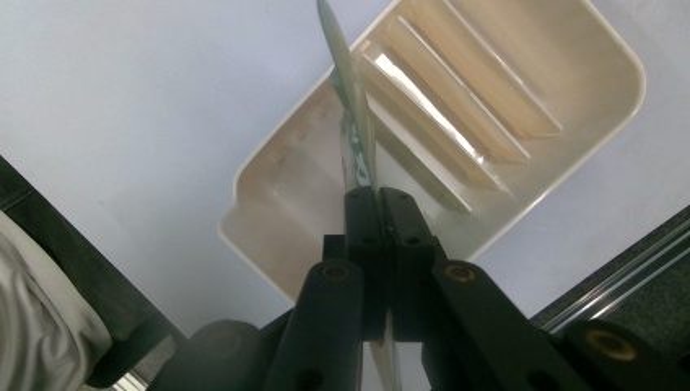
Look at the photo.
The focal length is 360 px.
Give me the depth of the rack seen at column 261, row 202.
11.3 inches
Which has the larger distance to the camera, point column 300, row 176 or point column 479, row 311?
Point column 300, row 176
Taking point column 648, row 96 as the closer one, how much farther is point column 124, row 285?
7.8 inches
